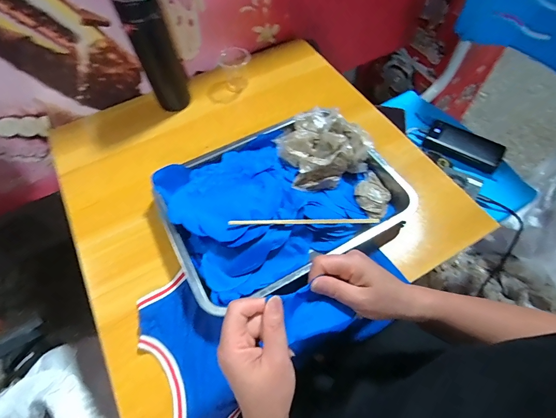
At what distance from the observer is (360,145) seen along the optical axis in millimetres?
534

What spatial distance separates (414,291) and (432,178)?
0.31m

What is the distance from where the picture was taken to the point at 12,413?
54.5 cm

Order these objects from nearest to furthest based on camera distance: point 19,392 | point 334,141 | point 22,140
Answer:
point 334,141 < point 19,392 < point 22,140

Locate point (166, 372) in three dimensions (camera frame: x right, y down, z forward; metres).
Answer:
(-0.144, 0.211, 0.403)

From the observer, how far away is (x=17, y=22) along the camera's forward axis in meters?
0.52

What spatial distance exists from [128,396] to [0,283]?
3.058 ft

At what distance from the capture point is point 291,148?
52.5 centimetres

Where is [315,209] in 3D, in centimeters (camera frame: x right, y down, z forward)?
(5.8, 0.0, 48.7)

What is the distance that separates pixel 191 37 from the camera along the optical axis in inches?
26.77

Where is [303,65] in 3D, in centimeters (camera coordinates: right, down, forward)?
(6.1, -34.0, 73.7)

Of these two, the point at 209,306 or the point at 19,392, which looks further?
the point at 19,392

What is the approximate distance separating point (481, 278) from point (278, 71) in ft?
2.71

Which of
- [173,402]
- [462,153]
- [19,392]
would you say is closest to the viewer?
[173,402]

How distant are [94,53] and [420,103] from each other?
31.18 inches

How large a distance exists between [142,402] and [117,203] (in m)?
0.31

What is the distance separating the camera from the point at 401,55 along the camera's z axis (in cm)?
135.3

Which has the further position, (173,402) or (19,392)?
(19,392)

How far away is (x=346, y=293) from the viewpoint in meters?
0.31

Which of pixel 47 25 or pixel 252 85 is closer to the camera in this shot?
pixel 47 25

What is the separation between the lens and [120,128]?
0.70 metres

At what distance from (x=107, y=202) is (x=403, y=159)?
536 millimetres

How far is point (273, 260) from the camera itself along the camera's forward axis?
460 mm
